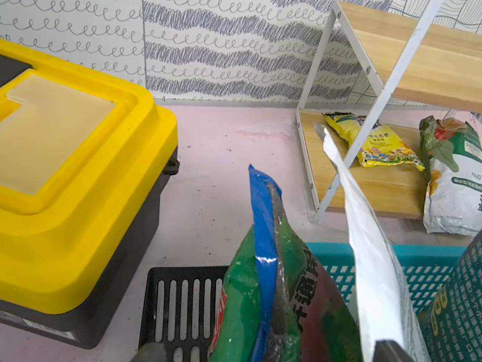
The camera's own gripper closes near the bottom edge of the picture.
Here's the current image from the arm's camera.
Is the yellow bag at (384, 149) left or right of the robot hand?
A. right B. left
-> A
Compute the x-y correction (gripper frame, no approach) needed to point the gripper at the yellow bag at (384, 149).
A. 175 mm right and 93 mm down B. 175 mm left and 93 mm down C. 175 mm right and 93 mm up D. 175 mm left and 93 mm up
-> A
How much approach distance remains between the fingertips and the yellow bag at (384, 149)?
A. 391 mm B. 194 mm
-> A
